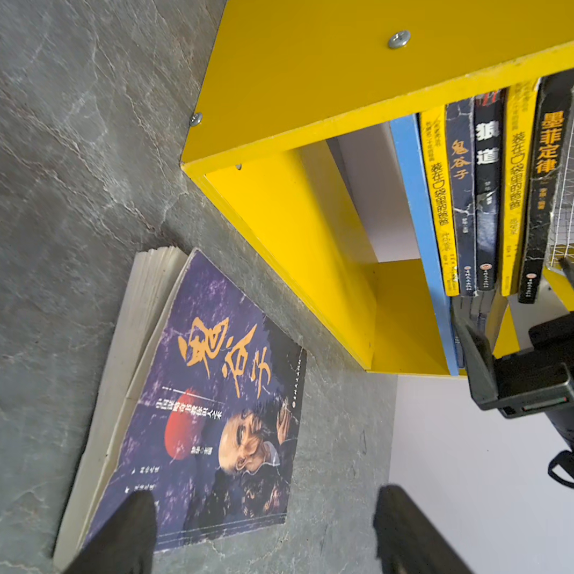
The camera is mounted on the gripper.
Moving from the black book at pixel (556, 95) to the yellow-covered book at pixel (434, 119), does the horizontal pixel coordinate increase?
No.

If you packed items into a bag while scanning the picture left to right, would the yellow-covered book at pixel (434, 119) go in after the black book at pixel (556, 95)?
No.

